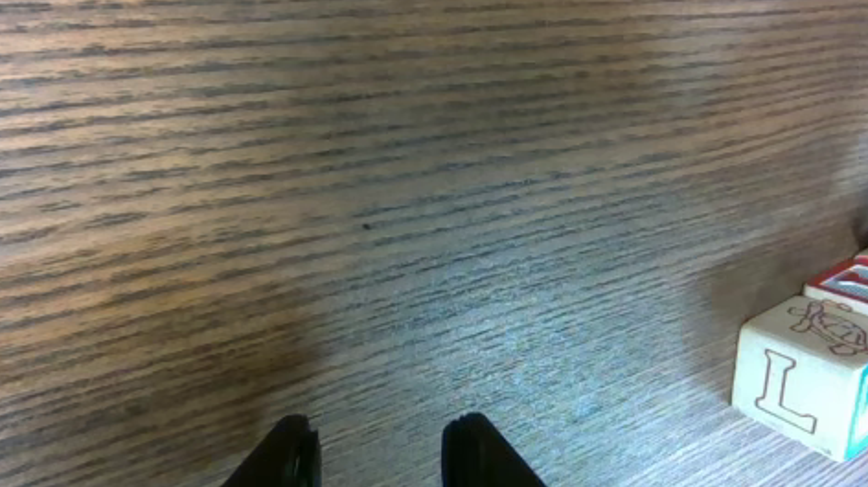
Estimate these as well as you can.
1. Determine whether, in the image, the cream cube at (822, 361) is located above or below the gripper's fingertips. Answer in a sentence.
In the image, the cream cube at (822, 361) is above the gripper's fingertips.
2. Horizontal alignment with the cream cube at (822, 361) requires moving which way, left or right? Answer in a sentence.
Relative to my fingers, the cream cube at (822, 361) is on my right.
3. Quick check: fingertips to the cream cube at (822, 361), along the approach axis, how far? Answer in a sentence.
Along where the gripper points, the separation between its tips and the cream cube at (822, 361) is 0.052 metres.
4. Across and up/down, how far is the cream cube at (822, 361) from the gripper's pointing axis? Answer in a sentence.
In the tool frame, pointing the fingers straight at the cream cube at (822, 361) calls for a shift of 0.113 metres to the right and 0.024 metres down.
